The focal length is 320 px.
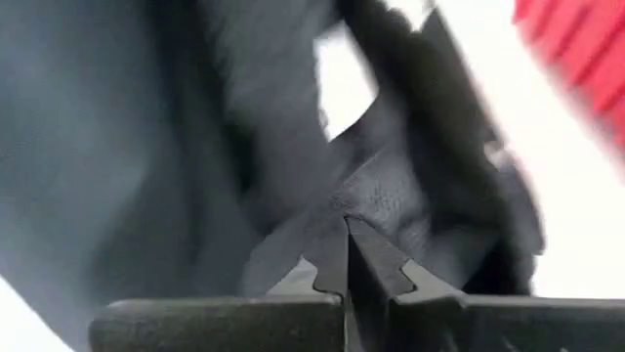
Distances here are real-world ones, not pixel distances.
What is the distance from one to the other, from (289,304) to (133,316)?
0.67 inches

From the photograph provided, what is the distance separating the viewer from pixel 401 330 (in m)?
0.054

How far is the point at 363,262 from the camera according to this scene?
76 mm

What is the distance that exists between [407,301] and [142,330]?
0.041 m

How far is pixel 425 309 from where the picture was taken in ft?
0.157

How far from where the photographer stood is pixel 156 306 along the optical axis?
34 millimetres

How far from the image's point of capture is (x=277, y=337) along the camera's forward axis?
1.37 inches

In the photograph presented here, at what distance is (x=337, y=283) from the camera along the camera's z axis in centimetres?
6.2

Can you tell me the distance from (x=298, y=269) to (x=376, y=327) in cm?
2.1

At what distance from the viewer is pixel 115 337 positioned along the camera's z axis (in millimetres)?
35

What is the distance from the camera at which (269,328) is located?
0.034 m

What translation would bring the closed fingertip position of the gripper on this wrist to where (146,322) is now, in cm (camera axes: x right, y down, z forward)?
(-2.9, -0.3, -7.5)

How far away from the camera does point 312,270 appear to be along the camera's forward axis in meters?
0.067

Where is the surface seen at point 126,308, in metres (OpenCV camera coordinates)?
(-0.020, 0.014, 0.034)

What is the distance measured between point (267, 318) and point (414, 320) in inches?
1.05

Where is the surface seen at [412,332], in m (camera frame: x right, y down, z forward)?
(0.016, 0.025, 0.050)

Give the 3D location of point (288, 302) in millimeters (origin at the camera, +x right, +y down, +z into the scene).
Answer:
(-3, 14, 34)

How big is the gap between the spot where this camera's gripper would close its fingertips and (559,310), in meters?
0.077

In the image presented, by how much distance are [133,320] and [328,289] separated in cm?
3.4
